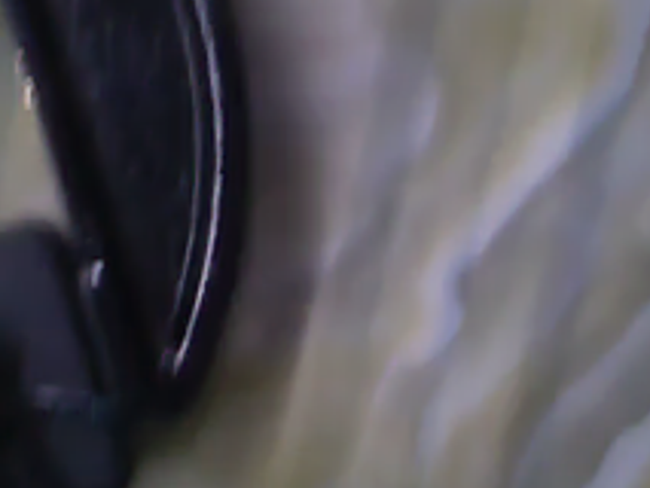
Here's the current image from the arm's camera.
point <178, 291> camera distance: 10in.
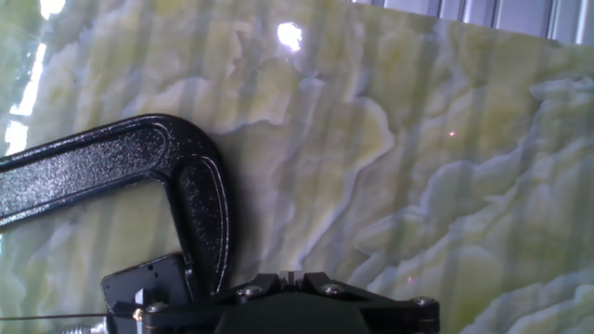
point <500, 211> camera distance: 11in.
